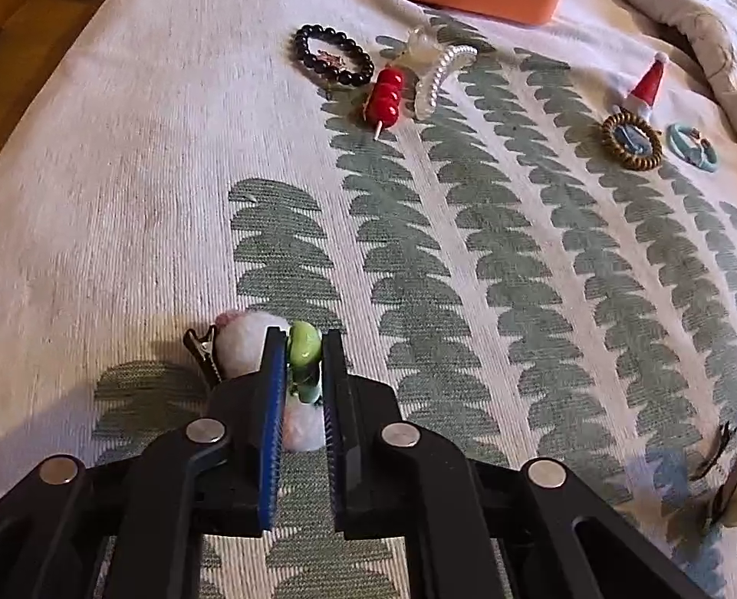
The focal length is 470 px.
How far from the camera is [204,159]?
0.759 ft

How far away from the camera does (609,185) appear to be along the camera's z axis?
11.77 inches

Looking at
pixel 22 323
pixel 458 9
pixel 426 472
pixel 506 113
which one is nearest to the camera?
pixel 426 472

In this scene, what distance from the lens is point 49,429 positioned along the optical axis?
0.155 metres

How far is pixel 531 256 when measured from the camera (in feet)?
0.846

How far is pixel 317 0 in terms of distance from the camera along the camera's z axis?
344 millimetres

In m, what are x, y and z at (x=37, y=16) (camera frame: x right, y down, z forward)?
(-0.902, -0.760, 0.893)

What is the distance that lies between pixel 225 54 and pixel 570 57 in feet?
1.052

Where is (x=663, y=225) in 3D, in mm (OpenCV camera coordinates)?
(206, -41, 280)

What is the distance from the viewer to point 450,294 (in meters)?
0.234

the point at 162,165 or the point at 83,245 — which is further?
the point at 162,165

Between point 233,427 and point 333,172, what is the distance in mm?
196

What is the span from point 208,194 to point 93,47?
7.94 inches

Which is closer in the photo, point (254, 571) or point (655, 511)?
point (254, 571)

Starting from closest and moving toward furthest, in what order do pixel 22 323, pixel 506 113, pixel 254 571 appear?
1. pixel 254 571
2. pixel 22 323
3. pixel 506 113

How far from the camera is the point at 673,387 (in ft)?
0.743

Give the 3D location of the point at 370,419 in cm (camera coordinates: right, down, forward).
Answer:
(0.1, 2.2, 8.6)

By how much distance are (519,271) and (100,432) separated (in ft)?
0.714

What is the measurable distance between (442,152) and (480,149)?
0.092 ft

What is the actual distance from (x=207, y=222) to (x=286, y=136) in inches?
3.00

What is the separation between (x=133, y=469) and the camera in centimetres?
6.4

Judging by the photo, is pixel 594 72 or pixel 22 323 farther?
pixel 594 72

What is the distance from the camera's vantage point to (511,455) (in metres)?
0.201
